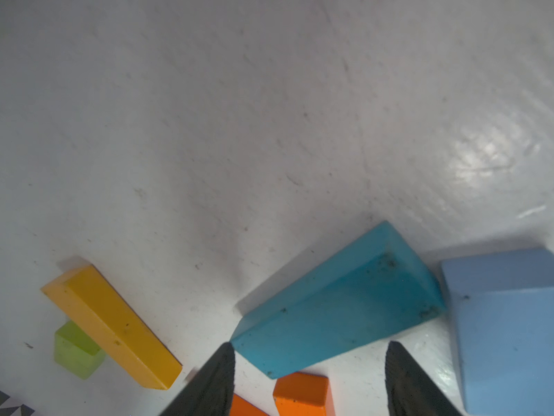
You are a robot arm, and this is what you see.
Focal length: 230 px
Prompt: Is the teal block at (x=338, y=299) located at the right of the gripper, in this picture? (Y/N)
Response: Y

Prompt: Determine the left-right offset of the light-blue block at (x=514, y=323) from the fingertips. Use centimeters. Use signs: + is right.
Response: +5.9

